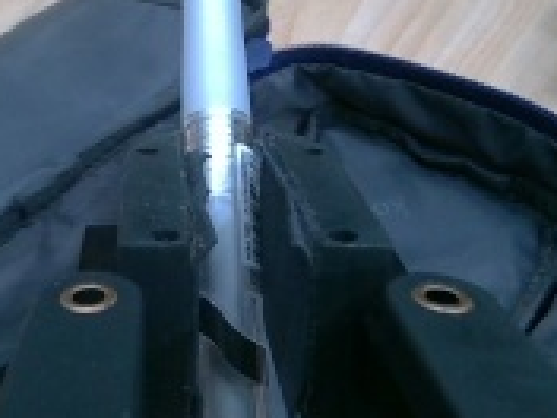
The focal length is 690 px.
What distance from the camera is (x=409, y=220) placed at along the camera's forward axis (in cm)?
22.9

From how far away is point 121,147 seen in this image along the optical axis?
19.6 cm

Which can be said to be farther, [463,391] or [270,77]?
[270,77]

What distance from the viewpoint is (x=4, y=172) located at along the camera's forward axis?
18.4 centimetres

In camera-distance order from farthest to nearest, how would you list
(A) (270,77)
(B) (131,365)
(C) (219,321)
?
(A) (270,77) → (C) (219,321) → (B) (131,365)

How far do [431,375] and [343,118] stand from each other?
195 millimetres

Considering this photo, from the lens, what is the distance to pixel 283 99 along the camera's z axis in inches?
9.43

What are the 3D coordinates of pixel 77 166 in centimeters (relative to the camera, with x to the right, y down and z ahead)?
(-5.6, -1.2, 18.4)

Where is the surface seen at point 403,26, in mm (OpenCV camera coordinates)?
(54, -81, 313)

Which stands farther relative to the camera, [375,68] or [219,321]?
[375,68]

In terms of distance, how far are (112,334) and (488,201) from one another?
19.0 centimetres

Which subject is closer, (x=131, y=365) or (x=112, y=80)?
(x=131, y=365)

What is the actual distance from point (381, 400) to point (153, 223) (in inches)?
1.24

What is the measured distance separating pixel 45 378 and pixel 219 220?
1.66 inches

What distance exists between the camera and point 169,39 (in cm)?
22.7

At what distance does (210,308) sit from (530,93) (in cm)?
24.1

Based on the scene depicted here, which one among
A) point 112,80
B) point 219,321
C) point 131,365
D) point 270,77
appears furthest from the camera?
point 270,77

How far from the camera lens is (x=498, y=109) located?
0.713 feet

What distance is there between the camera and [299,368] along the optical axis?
83 mm

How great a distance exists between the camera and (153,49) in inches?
8.79

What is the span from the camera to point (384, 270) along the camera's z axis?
0.08 m

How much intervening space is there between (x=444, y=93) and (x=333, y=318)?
0.16 meters

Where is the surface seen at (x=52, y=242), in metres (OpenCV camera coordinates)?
(-0.061, 0.009, 0.180)
